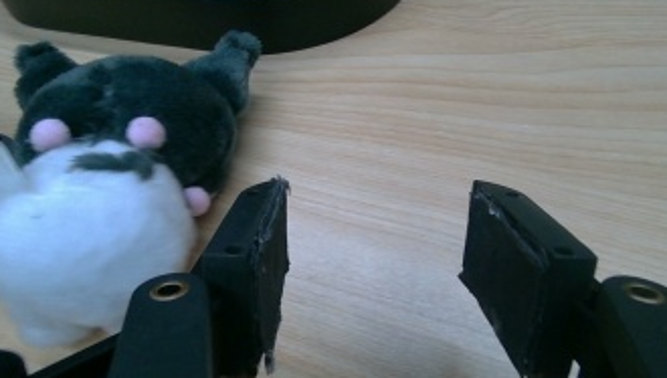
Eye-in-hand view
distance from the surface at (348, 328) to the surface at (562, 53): 15.7 cm
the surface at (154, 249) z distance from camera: 10.3 cm
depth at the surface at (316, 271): 14.3 cm
